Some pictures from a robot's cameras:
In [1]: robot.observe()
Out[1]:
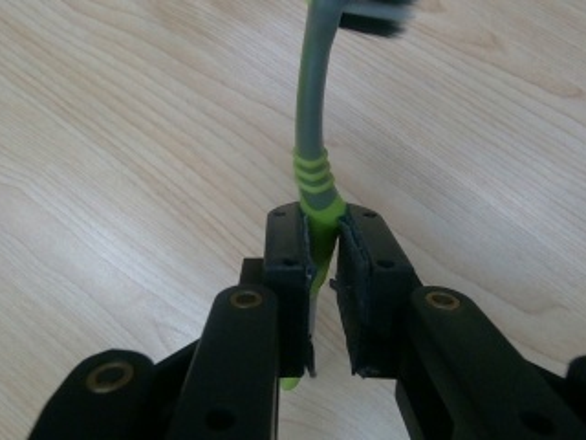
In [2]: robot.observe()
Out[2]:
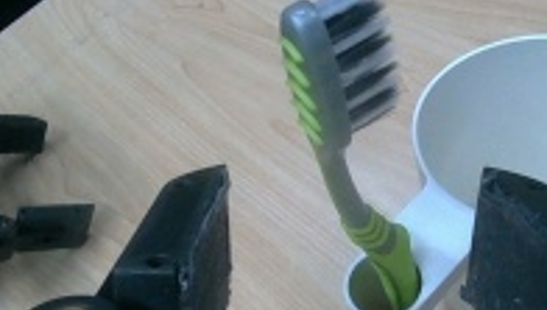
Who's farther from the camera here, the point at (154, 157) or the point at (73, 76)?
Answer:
the point at (73, 76)
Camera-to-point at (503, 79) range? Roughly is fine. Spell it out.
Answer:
twenty-one centimetres
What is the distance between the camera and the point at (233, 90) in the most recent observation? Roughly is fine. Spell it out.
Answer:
thirty-seven centimetres
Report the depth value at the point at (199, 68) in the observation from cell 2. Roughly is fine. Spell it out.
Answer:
forty centimetres
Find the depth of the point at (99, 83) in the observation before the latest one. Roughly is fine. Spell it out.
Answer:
twenty-two centimetres
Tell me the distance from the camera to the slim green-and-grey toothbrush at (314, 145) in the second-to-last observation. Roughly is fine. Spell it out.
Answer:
nine centimetres
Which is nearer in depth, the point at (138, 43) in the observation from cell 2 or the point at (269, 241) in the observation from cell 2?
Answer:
the point at (269, 241) in the observation from cell 2
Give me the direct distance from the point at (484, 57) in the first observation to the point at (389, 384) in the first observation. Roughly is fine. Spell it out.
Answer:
seventeen centimetres
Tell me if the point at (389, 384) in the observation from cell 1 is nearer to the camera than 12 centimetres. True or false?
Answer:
false
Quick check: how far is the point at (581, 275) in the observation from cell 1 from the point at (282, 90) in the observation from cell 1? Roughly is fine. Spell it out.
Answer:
eighteen centimetres
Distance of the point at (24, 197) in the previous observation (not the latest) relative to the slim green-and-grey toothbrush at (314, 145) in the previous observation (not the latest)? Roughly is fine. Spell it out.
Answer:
nineteen centimetres
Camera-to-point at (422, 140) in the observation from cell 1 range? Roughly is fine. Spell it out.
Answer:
twenty-one centimetres
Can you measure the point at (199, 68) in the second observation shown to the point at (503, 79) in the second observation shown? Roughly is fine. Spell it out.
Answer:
twenty-three centimetres
